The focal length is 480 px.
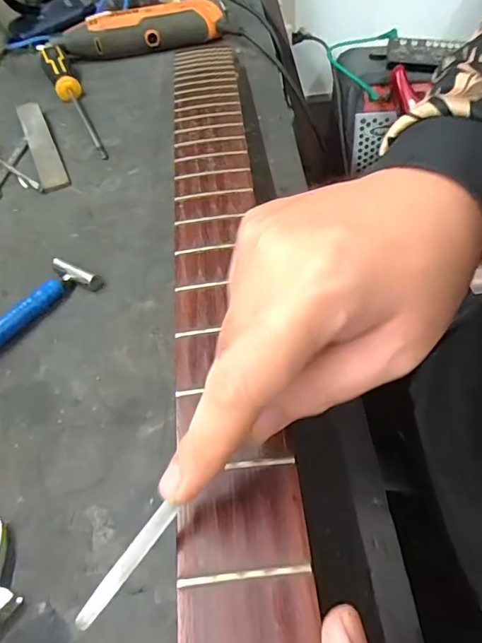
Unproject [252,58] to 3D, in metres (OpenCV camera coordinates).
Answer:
(0.014, -0.320, 0.585)

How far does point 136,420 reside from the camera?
27.8 centimetres

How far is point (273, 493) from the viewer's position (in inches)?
7.74

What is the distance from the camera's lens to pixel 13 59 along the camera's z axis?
0.669m

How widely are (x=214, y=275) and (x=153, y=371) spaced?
0.071 metres

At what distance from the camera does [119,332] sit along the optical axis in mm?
323

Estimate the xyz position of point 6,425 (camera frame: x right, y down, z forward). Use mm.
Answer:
(-138, 61, 283)

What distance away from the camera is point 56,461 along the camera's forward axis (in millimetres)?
264

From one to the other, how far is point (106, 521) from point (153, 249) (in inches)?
8.21

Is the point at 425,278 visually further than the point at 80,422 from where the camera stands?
No

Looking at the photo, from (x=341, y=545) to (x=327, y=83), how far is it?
3.328 ft

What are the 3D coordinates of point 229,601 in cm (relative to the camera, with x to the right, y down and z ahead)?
(-0.4, 9.9, 17.1)

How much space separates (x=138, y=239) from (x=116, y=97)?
27.5 centimetres

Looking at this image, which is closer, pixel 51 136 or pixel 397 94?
pixel 51 136

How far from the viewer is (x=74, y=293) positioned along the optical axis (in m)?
0.349

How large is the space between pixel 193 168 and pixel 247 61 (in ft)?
0.921

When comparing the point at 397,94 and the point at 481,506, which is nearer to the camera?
the point at 481,506

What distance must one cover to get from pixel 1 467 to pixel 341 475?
0.184 m

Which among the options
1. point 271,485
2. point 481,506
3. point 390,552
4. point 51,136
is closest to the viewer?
point 271,485

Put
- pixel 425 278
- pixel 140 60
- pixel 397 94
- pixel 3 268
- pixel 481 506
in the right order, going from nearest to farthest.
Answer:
pixel 425 278
pixel 481 506
pixel 3 268
pixel 140 60
pixel 397 94

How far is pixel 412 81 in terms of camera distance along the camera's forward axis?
2.733 ft

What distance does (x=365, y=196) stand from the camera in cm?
19.6

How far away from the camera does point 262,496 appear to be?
0.196 m
